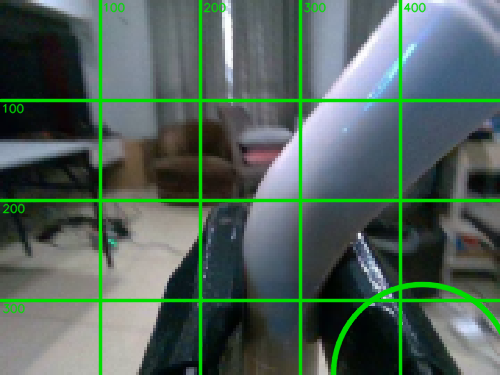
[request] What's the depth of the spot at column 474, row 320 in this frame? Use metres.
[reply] about 1.066 meters
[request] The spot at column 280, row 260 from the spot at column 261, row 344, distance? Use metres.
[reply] about 0.023 meters
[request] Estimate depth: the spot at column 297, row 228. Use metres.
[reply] about 0.060 meters
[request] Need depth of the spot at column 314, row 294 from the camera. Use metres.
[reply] about 0.065 meters
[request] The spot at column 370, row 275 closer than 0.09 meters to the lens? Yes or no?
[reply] yes
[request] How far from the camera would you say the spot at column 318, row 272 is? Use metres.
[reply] about 0.063 meters
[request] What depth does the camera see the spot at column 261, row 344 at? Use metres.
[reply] about 0.071 meters
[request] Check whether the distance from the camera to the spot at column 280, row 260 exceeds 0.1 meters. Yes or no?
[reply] no
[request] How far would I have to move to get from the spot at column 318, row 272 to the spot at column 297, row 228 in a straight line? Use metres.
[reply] about 0.010 meters
